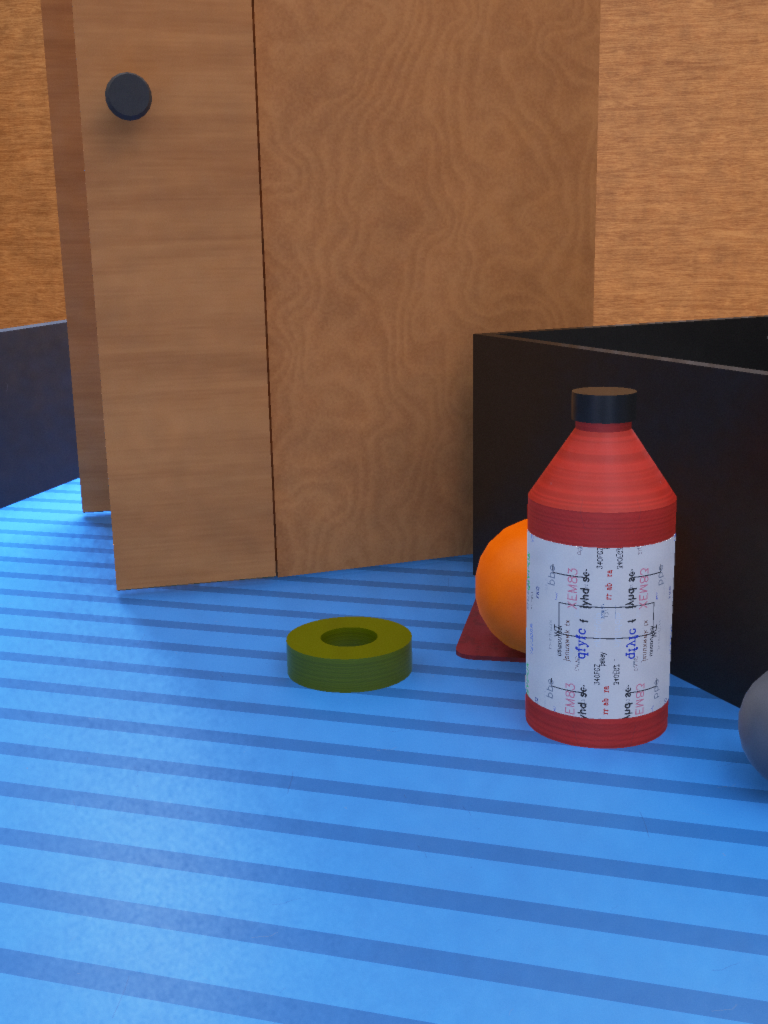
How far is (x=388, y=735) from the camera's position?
0.569m

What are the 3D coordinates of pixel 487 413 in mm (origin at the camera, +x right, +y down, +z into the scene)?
(70, -66, 784)

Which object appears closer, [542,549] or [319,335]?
[542,549]

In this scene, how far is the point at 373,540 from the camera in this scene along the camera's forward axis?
842 mm

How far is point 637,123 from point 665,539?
149.72 inches

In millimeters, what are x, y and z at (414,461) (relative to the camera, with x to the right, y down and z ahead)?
(22, -36, 840)

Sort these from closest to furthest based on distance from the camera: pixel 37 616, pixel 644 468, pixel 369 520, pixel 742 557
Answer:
pixel 644 468, pixel 742 557, pixel 37 616, pixel 369 520

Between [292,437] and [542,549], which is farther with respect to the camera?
[292,437]

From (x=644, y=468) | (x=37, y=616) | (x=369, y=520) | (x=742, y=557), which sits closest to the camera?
(x=644, y=468)

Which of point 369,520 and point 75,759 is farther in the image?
point 369,520

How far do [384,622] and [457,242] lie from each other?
0.293 m

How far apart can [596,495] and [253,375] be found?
324 millimetres

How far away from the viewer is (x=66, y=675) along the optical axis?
0.655 m

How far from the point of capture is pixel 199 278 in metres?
0.758

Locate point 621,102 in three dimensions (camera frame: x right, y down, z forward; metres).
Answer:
(0.816, -1.407, 4.010)

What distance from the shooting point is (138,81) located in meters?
0.697

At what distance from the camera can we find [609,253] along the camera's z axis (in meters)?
4.136

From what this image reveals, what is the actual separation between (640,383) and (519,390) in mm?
123

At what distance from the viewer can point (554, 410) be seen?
71.2cm

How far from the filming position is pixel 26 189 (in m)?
4.552

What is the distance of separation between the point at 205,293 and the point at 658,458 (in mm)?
317

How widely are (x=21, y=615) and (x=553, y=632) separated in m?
0.380

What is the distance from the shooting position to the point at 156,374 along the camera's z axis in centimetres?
76.5
